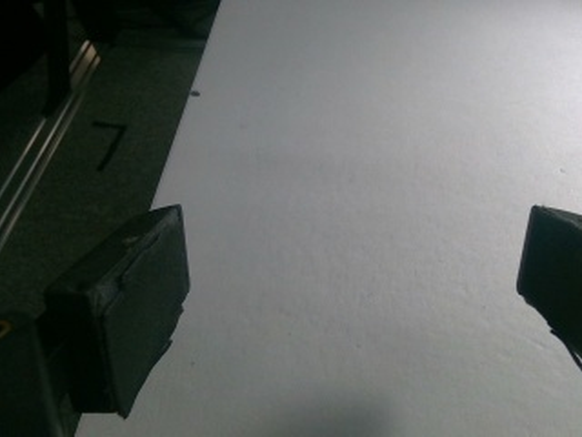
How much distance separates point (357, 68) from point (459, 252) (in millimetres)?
103

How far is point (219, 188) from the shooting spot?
0.492 ft

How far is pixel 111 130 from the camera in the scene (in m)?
1.12

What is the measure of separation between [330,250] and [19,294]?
3.110ft

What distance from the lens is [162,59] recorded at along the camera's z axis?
1.30m

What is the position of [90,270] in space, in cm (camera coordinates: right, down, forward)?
(-3.3, 0.8, 6.6)

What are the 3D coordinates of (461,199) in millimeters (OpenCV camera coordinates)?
(64, -7, 146)

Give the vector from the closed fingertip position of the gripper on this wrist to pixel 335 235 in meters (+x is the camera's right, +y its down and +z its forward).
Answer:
(0.000, 0.004, 0.027)

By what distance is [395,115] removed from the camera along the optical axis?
170 millimetres

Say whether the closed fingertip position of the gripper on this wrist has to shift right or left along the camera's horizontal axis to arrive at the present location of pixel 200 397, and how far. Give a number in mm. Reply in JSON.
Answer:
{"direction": "left", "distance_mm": 41}

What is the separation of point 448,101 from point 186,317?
143 millimetres

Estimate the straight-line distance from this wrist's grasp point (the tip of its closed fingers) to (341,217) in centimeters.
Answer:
3.1

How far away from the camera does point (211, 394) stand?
0.363ft

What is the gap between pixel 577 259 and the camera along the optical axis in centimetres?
7.3

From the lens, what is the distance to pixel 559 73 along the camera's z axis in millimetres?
186

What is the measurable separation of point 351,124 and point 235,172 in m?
0.05

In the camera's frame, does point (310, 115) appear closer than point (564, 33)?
Yes

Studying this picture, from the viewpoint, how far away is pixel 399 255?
0.13m

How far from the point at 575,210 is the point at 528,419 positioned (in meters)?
0.08

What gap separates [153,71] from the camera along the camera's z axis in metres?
1.26

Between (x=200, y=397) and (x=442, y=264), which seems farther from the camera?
(x=442, y=264)

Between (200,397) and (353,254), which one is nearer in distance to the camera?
(200,397)

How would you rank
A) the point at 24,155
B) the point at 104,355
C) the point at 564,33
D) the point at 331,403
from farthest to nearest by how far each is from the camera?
1. the point at 24,155
2. the point at 564,33
3. the point at 331,403
4. the point at 104,355

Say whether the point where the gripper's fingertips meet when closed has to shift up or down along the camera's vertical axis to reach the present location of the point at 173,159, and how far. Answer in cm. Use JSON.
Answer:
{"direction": "up", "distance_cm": 2.5}

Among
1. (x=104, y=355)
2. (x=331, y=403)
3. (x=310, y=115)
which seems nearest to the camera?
(x=104, y=355)

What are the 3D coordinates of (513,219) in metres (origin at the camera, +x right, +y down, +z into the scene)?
(0.082, 0.000, 0.140)

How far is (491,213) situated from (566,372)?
57 millimetres
